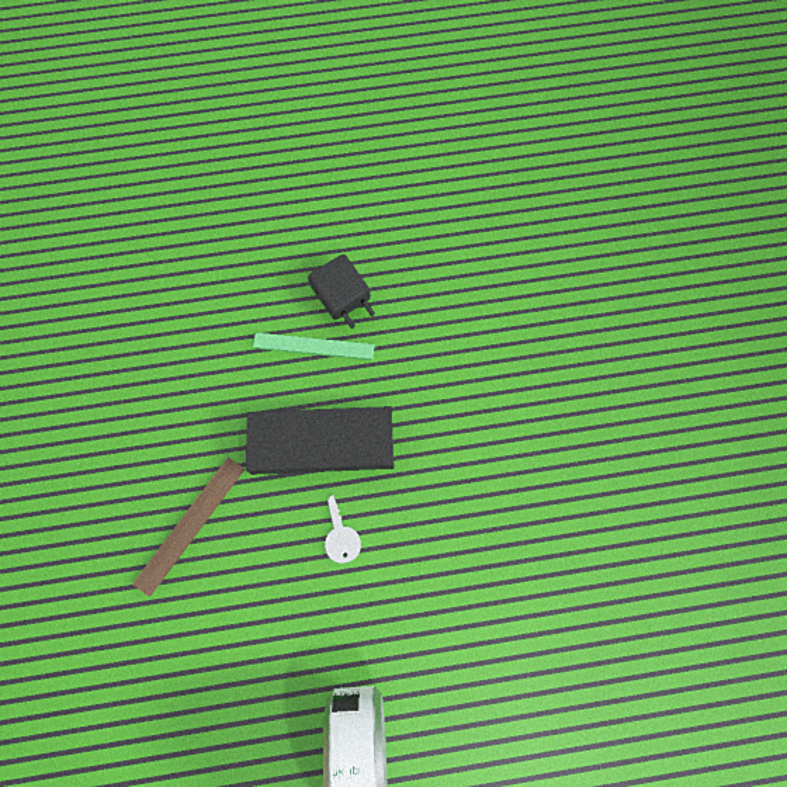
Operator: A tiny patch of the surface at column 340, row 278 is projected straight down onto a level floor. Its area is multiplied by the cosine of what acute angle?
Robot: 0°
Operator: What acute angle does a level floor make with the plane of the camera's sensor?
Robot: 15°
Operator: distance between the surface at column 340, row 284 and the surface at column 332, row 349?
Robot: 52 mm
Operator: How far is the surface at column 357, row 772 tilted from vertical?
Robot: 85°
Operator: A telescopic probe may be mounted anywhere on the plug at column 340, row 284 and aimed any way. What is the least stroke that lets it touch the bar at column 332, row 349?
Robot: 11 mm
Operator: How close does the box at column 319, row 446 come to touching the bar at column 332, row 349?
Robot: 44 mm
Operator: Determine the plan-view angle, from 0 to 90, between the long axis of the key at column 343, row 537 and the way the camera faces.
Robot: 32°
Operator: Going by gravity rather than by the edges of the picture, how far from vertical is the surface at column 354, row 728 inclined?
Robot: 54°
